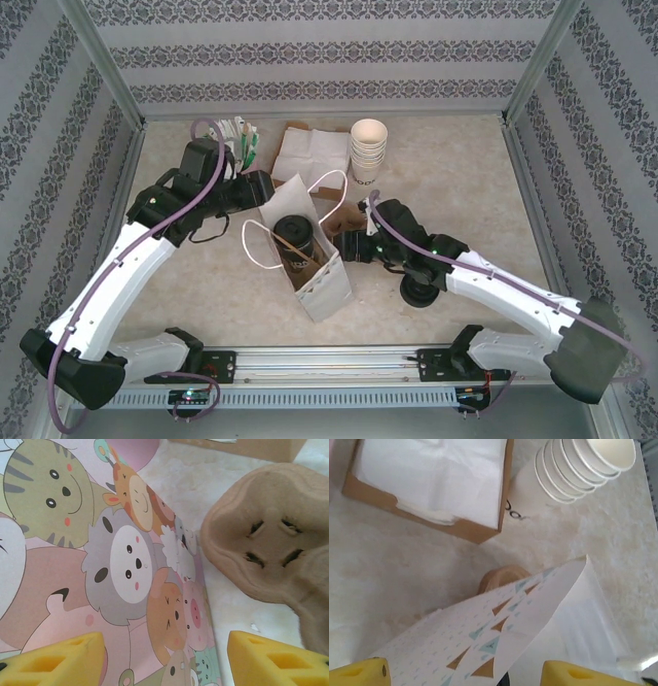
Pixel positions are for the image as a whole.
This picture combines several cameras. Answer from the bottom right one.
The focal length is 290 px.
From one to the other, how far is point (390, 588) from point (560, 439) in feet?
0.898

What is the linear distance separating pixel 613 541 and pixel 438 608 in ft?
1.374

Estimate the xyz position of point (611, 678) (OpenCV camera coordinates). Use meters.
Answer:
(0.031, 0.031, 0.079)

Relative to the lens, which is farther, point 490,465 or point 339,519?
point 490,465

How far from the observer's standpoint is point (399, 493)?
0.334 metres

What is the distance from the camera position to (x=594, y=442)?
0.367 m

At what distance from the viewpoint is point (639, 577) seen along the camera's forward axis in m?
0.649

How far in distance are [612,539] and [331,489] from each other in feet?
1.748

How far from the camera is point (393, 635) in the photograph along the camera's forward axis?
344 mm

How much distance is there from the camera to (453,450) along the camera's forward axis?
40.0 centimetres

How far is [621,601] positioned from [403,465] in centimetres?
48.1

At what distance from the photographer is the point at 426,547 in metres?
0.395

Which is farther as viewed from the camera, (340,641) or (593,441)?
(593,441)

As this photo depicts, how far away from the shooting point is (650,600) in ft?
2.137

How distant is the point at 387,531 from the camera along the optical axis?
0.369 m

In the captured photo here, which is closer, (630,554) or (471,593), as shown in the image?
(471,593)

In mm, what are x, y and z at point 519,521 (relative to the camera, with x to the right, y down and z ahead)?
(43, -70, 500)

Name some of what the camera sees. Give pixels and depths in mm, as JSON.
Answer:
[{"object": "brown napkin box", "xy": [424, 515], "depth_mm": 365}]
